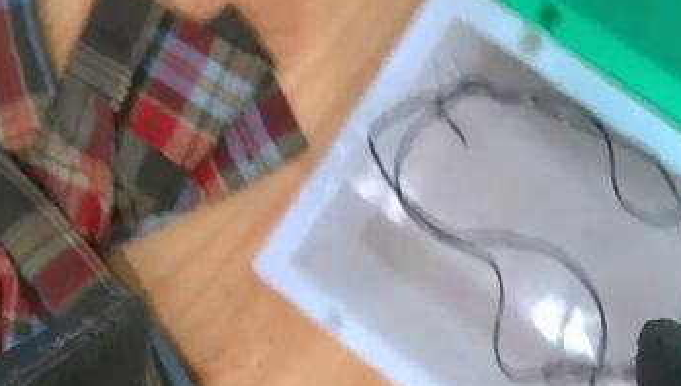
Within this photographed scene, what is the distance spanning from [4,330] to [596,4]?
0.294 meters

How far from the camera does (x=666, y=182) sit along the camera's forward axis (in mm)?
312

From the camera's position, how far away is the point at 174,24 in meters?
0.374

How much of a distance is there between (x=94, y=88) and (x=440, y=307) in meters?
0.180

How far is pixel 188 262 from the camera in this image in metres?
0.390

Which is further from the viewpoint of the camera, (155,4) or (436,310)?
(155,4)

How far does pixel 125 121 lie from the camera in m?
0.380

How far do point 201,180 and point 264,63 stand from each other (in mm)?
59

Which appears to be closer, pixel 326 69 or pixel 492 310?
pixel 492 310

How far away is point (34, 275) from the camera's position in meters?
0.383

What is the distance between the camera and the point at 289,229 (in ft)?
0.947

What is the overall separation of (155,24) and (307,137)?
0.269 feet

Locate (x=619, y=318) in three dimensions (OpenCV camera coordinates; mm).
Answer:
(110, 50, 325)

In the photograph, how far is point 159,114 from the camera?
1.223ft

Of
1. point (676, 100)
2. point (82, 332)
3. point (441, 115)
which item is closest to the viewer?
point (82, 332)

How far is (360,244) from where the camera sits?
0.316 metres

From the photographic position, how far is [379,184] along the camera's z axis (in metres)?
0.308

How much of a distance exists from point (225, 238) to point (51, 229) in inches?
3.07

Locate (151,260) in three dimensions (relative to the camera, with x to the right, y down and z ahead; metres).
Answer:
(-0.087, 0.031, 0.396)

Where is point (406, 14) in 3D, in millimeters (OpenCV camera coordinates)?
(28, -73, 349)

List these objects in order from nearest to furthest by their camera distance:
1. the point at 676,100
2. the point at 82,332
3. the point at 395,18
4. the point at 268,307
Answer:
the point at 82,332 → the point at 676,100 → the point at 395,18 → the point at 268,307

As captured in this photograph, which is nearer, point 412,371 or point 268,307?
point 412,371

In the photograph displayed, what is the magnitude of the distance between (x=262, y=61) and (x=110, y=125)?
0.074 metres
